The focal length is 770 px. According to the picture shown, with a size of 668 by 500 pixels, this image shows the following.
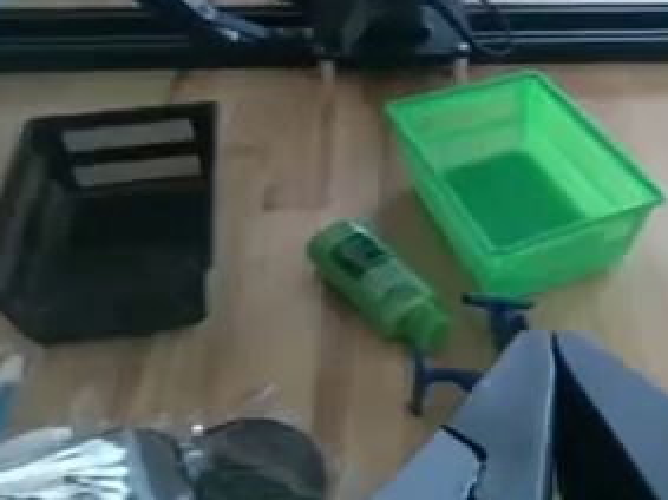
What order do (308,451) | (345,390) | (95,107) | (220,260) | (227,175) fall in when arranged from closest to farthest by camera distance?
(308,451) < (345,390) < (220,260) < (227,175) < (95,107)

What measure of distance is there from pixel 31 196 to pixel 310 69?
24.3cm

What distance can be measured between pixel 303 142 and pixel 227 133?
5.6 cm

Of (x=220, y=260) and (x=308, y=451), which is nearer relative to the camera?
(x=308, y=451)

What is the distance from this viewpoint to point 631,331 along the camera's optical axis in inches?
15.67

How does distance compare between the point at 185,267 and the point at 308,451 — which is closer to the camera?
the point at 308,451

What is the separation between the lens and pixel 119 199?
1.691ft

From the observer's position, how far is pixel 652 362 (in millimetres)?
381

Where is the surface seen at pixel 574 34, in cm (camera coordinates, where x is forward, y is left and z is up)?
(61.3, -20.2, 18.3)

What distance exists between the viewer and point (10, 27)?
0.67 m

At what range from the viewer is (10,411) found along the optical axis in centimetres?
39.8

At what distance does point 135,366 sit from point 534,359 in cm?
35.1

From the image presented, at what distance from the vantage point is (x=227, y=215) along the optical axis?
1.633ft

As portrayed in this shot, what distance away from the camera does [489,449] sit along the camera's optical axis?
68 mm

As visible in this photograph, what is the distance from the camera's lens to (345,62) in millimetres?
618

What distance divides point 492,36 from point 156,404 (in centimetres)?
39.8

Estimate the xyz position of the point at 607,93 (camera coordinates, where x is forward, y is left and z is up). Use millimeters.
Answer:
(573, -216, 125)

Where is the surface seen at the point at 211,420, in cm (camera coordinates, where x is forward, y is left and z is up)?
(38.6, 5.6, -8.2)

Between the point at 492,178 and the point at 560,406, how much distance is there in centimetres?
43.0

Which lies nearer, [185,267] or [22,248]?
[185,267]

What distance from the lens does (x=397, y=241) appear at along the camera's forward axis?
18.40 inches

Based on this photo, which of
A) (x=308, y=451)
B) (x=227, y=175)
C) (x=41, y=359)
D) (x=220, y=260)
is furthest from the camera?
(x=227, y=175)

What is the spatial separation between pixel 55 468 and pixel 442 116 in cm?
29.7
